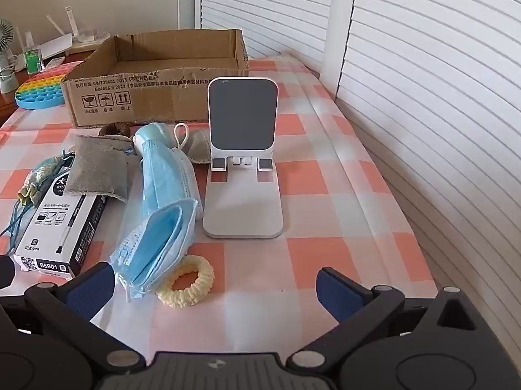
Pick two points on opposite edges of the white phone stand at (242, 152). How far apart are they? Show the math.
Actual size ≈ 14.5 cm
Endpoints: (242, 77), (242, 238)
Size in pixels = 238 - 77 = 161 px
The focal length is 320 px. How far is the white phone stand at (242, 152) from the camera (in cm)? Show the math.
Depth = focal length * actual size / size in pixels = 320 * 14.5 / 161 = 28.8 cm
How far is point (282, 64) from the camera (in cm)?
59.7
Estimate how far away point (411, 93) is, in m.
0.378
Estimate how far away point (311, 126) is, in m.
0.413
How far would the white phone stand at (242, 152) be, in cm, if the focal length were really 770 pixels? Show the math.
Depth = focal length * actual size / size in pixels = 770 * 14.5 / 161 = 69.3 cm
